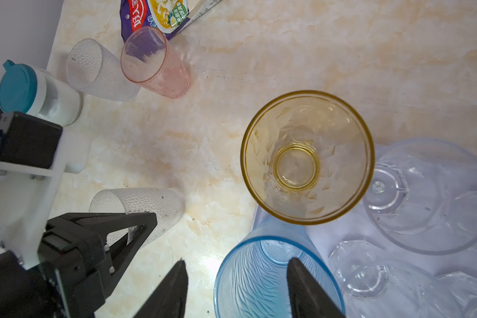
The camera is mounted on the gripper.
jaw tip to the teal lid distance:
44.8 centimeters
